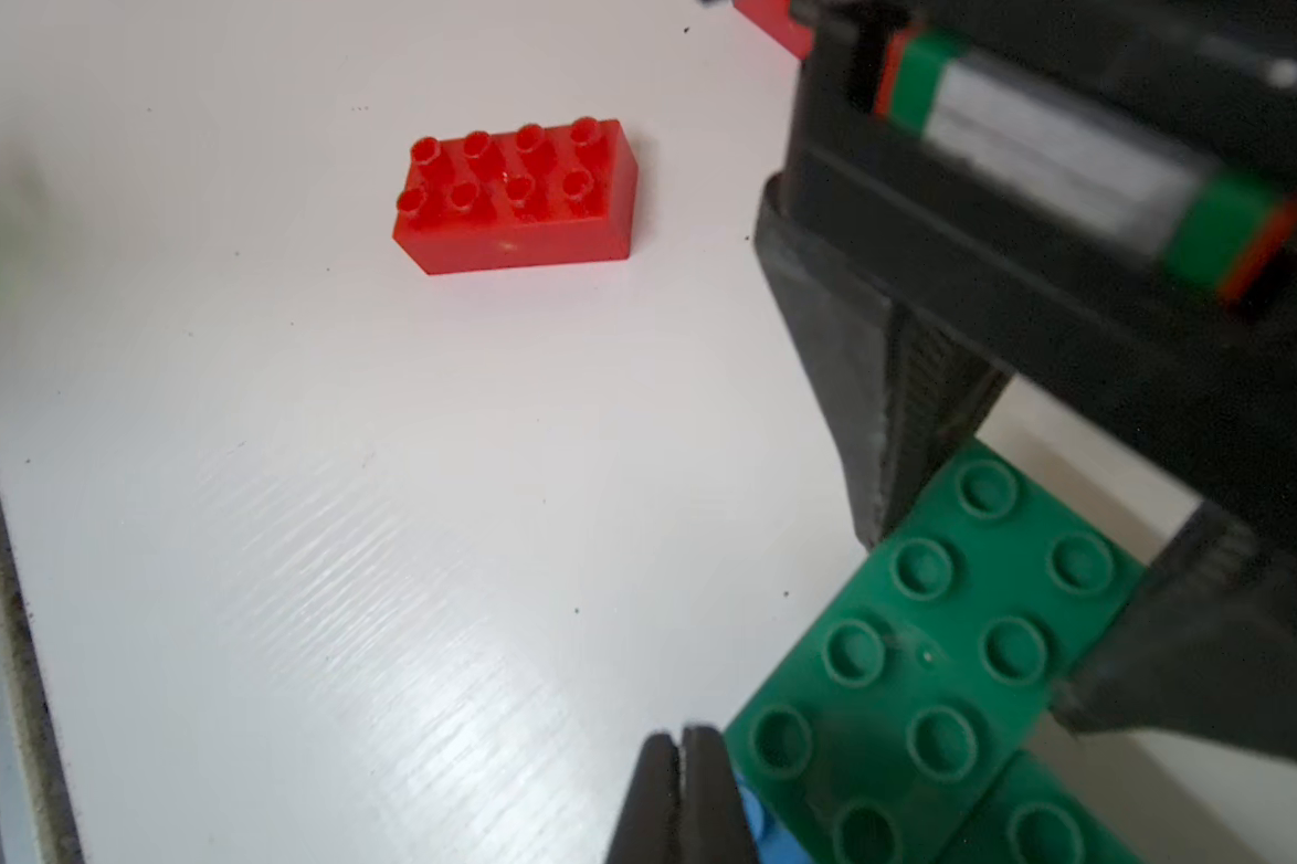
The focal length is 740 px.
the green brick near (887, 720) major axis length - 65 mm
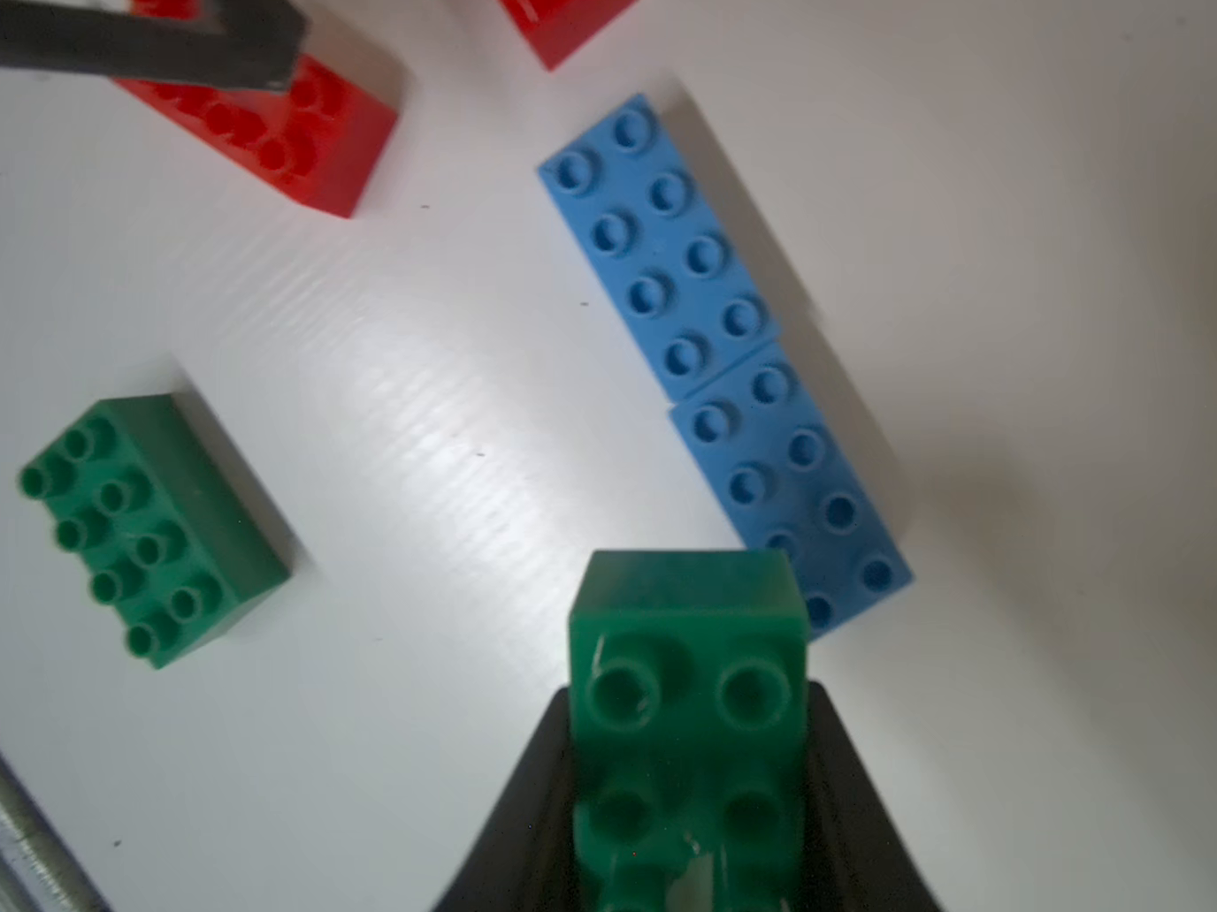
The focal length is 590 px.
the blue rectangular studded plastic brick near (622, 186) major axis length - 63 mm
